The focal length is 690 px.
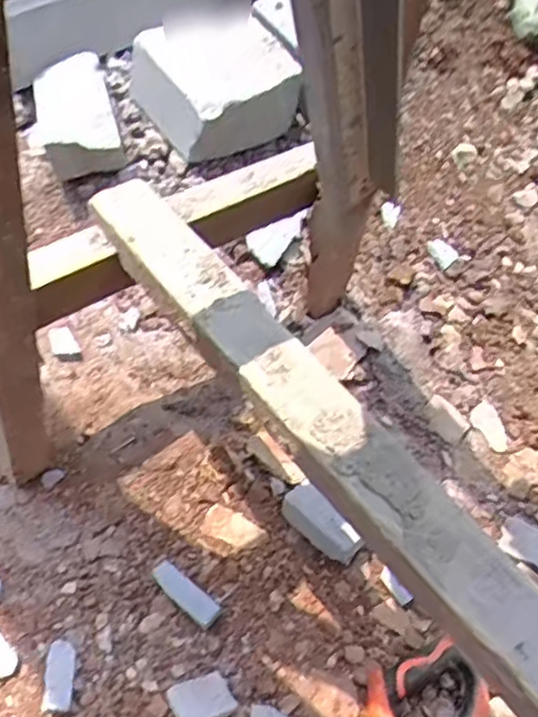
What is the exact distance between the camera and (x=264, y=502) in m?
0.84

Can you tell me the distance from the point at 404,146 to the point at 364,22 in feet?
2.03

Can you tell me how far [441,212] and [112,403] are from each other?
587mm

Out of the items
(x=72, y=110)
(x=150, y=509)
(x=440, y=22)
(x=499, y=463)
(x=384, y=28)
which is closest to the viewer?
(x=384, y=28)

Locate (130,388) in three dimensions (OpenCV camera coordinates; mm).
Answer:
(-178, 40, 885)

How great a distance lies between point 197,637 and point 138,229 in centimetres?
44.0

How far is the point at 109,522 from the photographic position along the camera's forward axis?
0.79m

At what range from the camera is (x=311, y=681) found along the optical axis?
71.4 centimetres

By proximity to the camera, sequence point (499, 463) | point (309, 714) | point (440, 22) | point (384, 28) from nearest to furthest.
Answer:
point (384, 28) → point (309, 714) → point (499, 463) → point (440, 22)

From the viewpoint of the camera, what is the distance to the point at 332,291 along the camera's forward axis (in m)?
0.95

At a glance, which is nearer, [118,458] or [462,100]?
[118,458]

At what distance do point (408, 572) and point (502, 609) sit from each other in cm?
7.0

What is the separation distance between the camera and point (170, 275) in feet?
2.09

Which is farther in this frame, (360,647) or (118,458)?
(118,458)

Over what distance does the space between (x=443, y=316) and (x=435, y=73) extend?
455mm

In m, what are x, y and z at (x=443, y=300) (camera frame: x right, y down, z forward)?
(0.253, -0.083, 0.997)

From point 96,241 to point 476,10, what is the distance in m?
0.86

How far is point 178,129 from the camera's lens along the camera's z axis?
3.298 feet

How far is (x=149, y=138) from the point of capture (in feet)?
3.39

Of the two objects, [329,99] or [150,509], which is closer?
[329,99]

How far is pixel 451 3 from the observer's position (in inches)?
47.77

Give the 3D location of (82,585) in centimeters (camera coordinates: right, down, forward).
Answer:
(-20.3, 24.7, 73.6)

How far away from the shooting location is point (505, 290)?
3.359 ft
